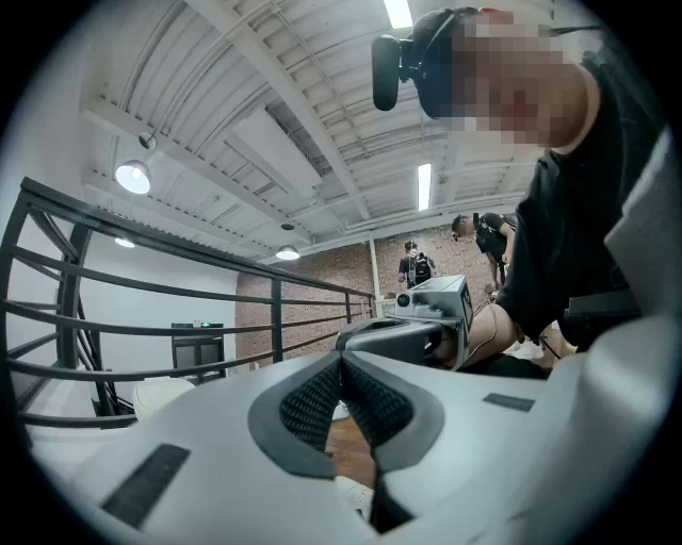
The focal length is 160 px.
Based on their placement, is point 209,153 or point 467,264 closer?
point 209,153

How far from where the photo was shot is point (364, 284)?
4482 mm

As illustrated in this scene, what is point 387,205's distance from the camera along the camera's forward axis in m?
4.002

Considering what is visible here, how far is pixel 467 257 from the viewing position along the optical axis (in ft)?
11.443

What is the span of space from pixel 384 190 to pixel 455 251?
241.6cm

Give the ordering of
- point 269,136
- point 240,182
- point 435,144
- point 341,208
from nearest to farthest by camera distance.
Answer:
point 269,136, point 435,144, point 240,182, point 341,208

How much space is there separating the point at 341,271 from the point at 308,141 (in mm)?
3471

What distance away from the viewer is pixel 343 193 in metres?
3.481

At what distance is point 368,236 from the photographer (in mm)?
4565

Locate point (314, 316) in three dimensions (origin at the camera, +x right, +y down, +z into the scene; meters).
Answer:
(-0.785, 1.427, 4.870)

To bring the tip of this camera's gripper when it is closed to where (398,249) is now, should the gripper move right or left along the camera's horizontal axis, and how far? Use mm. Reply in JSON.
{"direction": "right", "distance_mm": 1576}

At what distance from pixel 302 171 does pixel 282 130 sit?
79.9cm

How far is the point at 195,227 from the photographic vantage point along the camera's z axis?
11.802ft

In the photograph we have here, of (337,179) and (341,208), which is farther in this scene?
(341,208)

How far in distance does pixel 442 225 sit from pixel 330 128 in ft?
11.864

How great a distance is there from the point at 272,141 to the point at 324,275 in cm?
381.7

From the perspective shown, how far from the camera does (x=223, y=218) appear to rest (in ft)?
12.715

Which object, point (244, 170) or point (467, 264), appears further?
point (467, 264)

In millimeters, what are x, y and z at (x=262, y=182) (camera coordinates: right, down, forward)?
(-1642, -1888, 2971)

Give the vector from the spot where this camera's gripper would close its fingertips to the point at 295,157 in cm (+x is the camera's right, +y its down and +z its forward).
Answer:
(-69.8, -183.8, 204.1)

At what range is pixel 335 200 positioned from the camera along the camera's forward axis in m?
3.551

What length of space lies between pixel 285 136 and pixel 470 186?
433.9 centimetres

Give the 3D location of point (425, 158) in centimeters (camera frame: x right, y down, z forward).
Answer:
(166.3, -220.4, 252.5)

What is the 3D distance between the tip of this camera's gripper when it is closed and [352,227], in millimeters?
4432

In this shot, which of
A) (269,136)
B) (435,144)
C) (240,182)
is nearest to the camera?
(269,136)

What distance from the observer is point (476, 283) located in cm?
329.8
